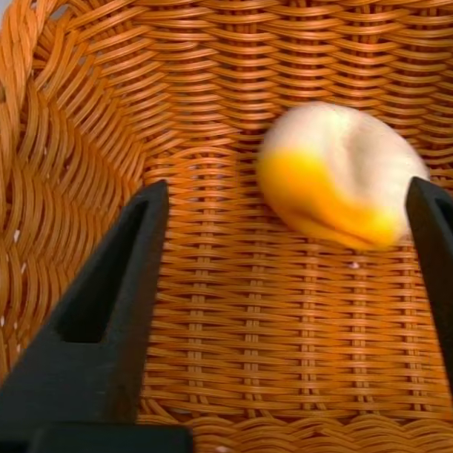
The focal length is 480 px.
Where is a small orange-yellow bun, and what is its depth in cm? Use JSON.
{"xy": [337, 162], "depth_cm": 19.9}
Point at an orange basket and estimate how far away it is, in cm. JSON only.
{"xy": [159, 50], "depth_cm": 19.0}
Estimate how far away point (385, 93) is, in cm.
21.0
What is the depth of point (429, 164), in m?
0.239
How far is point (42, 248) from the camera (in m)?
0.157
